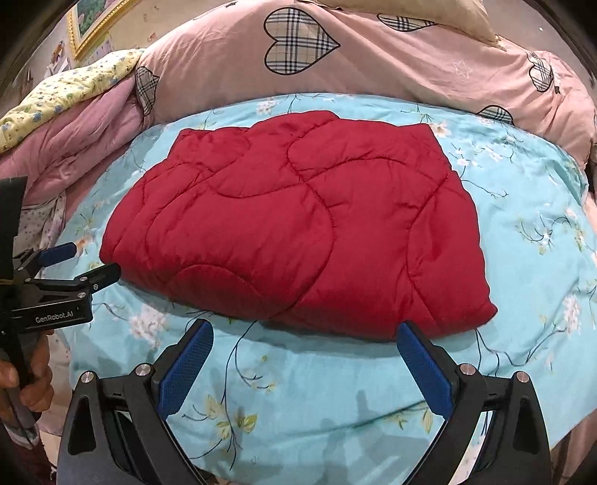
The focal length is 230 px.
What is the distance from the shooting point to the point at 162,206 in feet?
0.780

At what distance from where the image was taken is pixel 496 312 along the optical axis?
0.439 feet

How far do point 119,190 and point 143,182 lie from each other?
1.137 feet

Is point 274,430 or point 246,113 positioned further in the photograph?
point 246,113

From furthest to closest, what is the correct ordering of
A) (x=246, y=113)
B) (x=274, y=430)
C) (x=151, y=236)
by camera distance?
(x=246, y=113)
(x=151, y=236)
(x=274, y=430)

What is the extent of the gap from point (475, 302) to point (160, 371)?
0.197 metres

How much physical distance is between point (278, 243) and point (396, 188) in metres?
0.123

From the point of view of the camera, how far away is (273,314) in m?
0.196

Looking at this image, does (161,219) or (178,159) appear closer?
(161,219)

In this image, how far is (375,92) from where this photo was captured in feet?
1.534

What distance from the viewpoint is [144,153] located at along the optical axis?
22.77 inches

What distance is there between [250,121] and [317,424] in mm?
617

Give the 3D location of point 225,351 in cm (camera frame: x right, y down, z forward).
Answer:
(-8.4, 10.6, 22.4)

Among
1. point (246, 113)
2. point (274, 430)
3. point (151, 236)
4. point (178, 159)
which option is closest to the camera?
point (274, 430)

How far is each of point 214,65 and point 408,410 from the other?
32.39 inches

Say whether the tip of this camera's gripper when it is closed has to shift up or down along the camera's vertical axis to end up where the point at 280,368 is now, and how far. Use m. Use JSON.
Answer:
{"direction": "down", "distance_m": 0.078}

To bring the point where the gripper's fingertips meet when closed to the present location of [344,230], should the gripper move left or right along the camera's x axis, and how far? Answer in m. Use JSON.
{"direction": "right", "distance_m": 0.033}

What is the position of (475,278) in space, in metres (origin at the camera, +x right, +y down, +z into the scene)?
(0.137, 0.020, 0.144)

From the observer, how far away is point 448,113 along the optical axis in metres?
0.410

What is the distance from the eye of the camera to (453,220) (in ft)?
0.581

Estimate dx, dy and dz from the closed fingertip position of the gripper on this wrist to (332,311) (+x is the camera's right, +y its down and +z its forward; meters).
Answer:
(0.021, 0.008, 0.042)

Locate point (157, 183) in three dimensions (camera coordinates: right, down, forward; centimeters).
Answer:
(-21.3, -10.3, 27.6)

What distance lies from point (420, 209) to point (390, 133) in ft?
0.438

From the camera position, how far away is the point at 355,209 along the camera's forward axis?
19.4 cm

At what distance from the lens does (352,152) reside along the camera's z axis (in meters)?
0.236

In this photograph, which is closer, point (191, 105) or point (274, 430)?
point (274, 430)

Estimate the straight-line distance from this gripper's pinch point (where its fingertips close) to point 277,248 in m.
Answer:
0.070
